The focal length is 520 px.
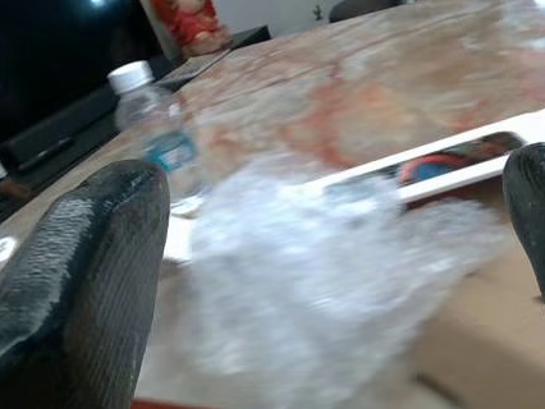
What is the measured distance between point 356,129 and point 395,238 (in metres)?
0.278

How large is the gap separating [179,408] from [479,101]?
36.0 cm

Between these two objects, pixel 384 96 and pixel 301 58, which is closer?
pixel 384 96

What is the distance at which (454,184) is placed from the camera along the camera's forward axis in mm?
291

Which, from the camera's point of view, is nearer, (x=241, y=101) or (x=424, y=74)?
(x=424, y=74)

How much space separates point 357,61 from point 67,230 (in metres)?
0.672

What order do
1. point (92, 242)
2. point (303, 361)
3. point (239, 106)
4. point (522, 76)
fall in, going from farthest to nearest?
point (239, 106) → point (522, 76) → point (303, 361) → point (92, 242)

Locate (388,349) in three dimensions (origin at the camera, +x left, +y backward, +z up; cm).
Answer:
(-5.1, -22.7, -6.4)

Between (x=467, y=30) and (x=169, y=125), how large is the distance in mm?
427

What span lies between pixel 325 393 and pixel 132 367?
0.172m

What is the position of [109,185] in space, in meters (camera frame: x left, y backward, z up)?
(0.024, -0.076, 0.003)

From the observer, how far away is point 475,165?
0.301m

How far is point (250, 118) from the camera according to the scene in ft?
2.122

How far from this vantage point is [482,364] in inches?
8.07

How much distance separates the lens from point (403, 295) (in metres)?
0.223

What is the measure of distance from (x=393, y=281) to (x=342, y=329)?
0.099ft

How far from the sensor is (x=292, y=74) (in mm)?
754

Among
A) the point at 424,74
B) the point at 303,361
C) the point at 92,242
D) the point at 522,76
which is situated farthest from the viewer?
the point at 424,74

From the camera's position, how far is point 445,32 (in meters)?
0.676

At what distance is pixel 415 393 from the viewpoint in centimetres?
22.1

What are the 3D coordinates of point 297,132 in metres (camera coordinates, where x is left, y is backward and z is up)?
(-0.026, -0.544, 0.076)

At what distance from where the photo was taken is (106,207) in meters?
0.069

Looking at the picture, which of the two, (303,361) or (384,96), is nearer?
(303,361)
